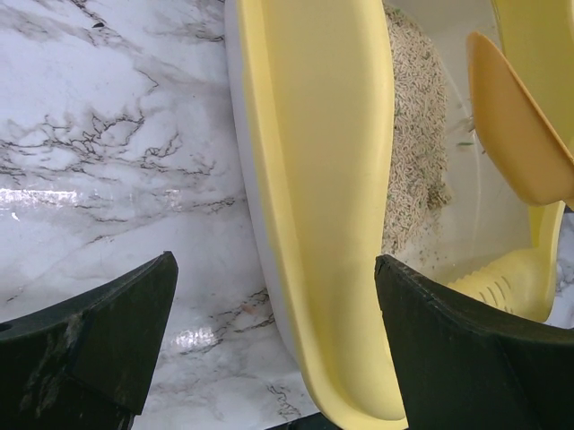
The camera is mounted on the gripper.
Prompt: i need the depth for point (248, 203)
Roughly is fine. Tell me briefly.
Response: Depth: 0.24 meters.

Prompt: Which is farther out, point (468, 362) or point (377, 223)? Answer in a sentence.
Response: That would be point (377, 223).

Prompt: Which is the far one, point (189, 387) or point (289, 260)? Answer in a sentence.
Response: Point (189, 387) lies farther out.

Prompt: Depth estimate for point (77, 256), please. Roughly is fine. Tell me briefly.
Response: About 0.21 meters.

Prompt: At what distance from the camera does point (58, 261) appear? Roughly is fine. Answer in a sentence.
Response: The depth is 0.20 meters.

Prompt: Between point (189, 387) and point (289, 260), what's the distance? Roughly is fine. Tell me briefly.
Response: Somewhere around 0.13 meters.

